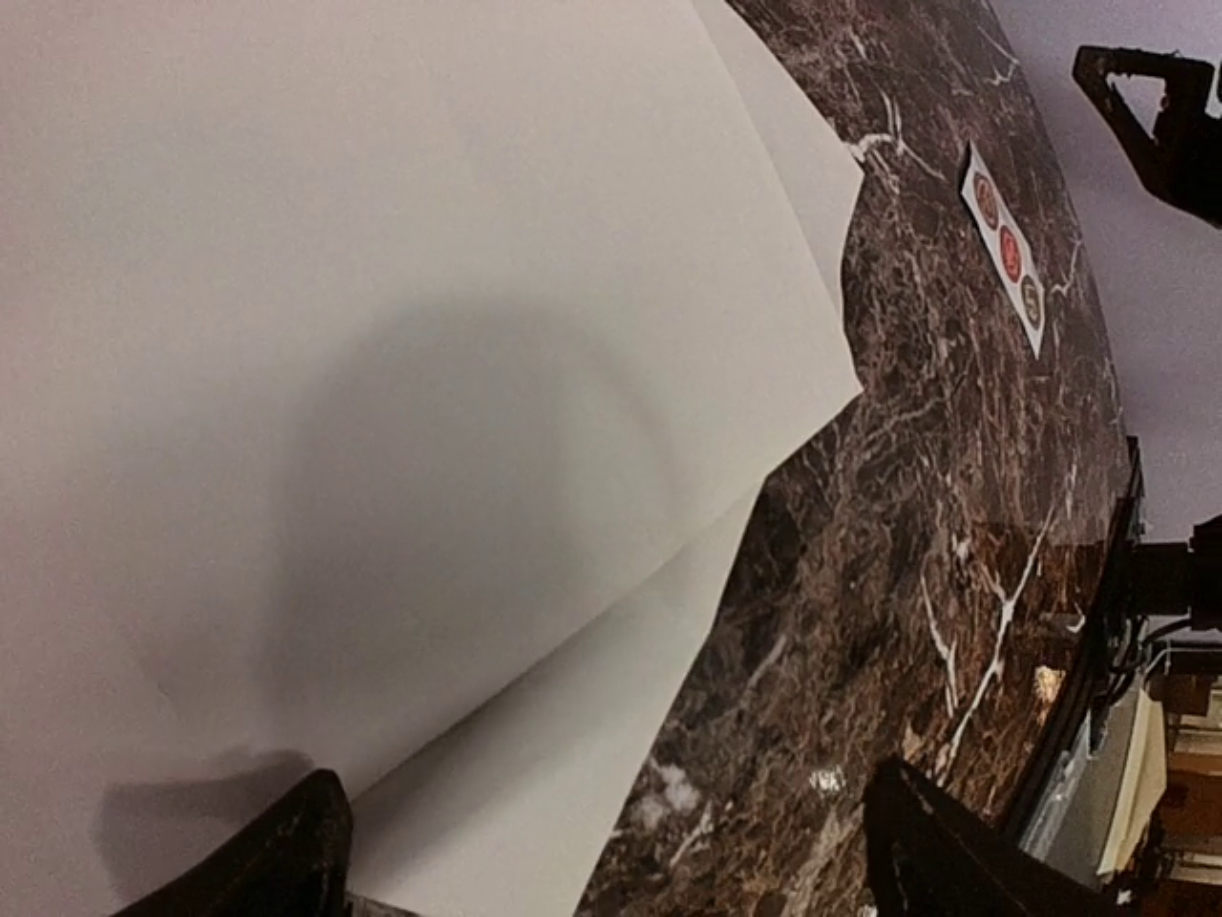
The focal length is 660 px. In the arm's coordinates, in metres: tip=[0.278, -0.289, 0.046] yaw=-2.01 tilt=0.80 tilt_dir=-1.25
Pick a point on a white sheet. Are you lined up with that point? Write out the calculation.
White sheet: pixel (417, 314)
Going straight down, the gripper lands at: (517, 757)
Error right in the picture ≈ -0.020 m
Error up in the picture ≈ 0.082 m
Picture right, in the arm's axes = (cos(yaw), sin(yaw)) = (cos(-2.01), sin(-2.01)) = (-0.425, -0.905)
Picture up, in the arm's axes = (-sin(yaw), cos(yaw)) = (0.905, -0.425)
Move = error right × picture right + error up × picture up = -0.020 × (-0.425, -0.905) + 0.082 × (0.905, -0.425) = (0.083, -0.017) m
New position = tip + move = (0.278, -0.289) + (0.083, -0.017) = (0.361, -0.306) m
Length of the move = √(0.083² + (-0.017)²) = 0.085 m
Lined up (within 0.02 m)? 0.085 ≥ 0.02, so no
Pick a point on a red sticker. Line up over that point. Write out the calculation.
Red sticker: pixel (1012, 258)
Going straight down, the gripper lands at: (517, 757)
Error right in the picture ≈ 0.302 m
Error up in the picture ≈ 0.182 m
Picture right, in the arm's axes = (cos(yaw), sin(yaw)) = (cos(-2.01), sin(-2.01)) = (-0.425, -0.905)
Picture up, in the arm's axes = (-sin(yaw), cos(yaw)) = (0.905, -0.425)
Move = error right × picture right + error up × picture up = 0.302 × (-0.425, -0.905) + 0.182 × (0.905, -0.425) = (0.036, -0.351) m
New position = tip + move = (0.278, -0.289) + (0.036, -0.351) = (0.314, -0.640) m
Length of the move = √(0.036² + (-0.351)²) = 0.353 m
Lined up before the move (within 0.02 m)? 0.353 ≥ 0.02, so no
